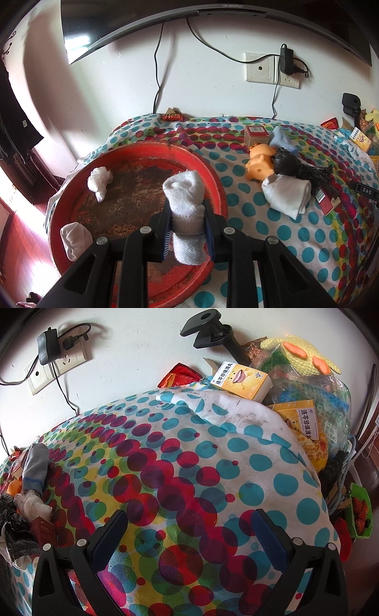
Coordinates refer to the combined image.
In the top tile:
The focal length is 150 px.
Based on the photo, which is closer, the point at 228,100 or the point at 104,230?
the point at 104,230

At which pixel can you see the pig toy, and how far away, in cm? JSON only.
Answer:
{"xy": [257, 163], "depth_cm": 21.6}

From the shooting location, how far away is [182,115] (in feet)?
1.50

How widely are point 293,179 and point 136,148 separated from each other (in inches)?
12.30

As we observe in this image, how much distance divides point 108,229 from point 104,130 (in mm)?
521

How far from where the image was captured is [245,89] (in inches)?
14.15

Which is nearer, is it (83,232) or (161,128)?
(83,232)

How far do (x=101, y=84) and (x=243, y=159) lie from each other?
0.54 m

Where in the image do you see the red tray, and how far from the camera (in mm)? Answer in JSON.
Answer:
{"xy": [208, 171], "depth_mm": 224}

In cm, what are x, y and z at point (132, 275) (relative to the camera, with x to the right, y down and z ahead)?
(-2.1, 4.4, 4.1)

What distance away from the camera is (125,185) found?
27.7cm

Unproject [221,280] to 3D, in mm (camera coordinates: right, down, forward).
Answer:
(44, 146, 136)

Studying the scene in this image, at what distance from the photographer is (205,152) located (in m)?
0.32

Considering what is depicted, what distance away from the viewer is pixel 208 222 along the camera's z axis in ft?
0.27

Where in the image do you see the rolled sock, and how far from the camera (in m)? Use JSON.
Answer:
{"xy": [185, 196], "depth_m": 0.099}

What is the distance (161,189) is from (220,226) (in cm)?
19.2

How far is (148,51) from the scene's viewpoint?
0.33 m

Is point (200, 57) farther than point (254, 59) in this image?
Yes

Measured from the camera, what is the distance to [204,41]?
0.28 metres

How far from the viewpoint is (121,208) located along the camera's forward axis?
23.7 centimetres
